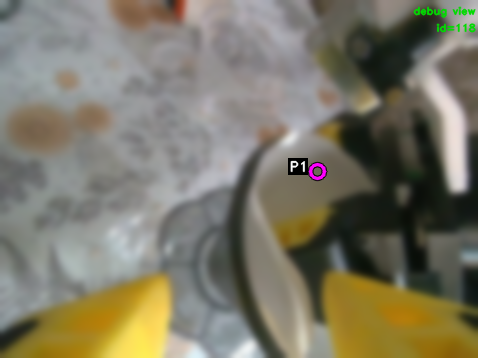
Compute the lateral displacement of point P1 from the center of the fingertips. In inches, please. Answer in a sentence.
The left/right displacement of point P1 relative to the tool tip is 1.4 in right.
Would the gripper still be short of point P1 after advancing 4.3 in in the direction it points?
no
